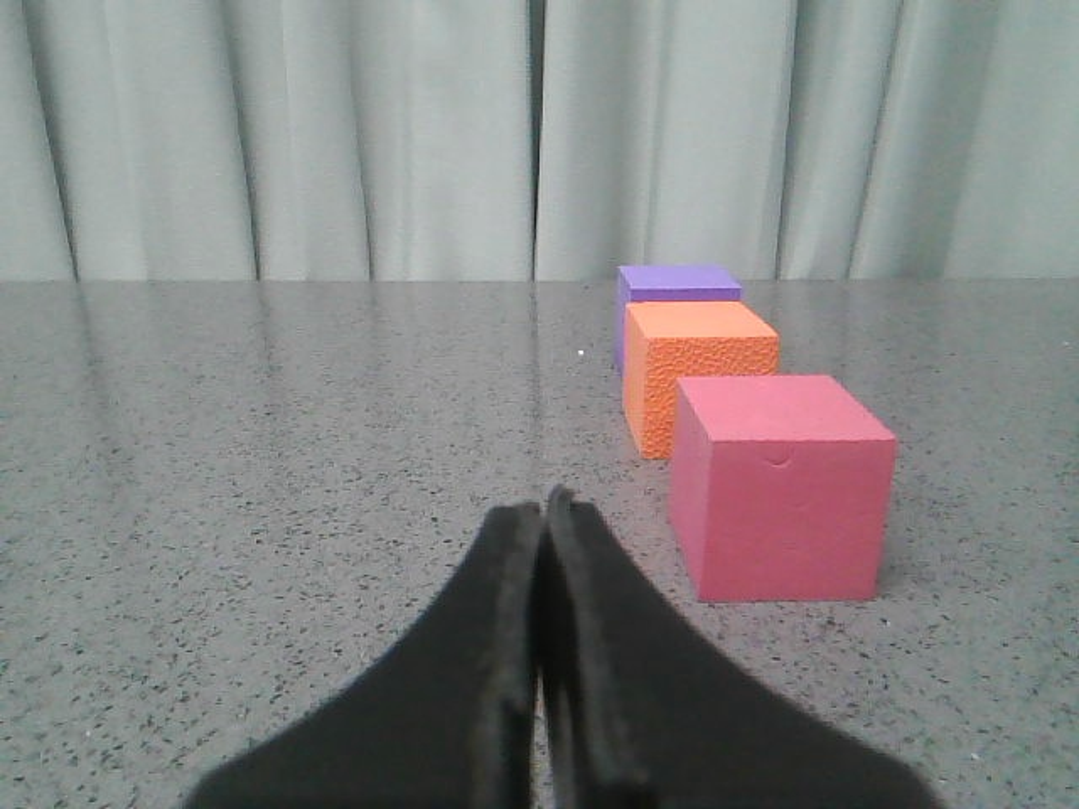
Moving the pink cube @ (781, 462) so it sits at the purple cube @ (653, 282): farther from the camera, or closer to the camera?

Farther

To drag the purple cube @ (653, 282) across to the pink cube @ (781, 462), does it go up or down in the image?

Down

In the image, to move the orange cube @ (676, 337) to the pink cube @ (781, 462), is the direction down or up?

Down

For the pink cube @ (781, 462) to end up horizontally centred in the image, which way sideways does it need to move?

Left

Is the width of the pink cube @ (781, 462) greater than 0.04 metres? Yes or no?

Yes

